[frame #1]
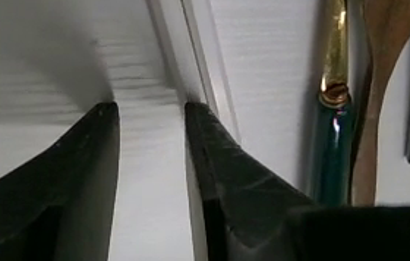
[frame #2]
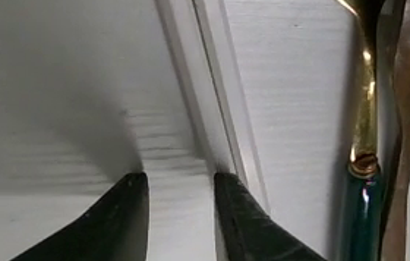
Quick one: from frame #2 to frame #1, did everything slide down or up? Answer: up
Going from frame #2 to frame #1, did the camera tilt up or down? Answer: down
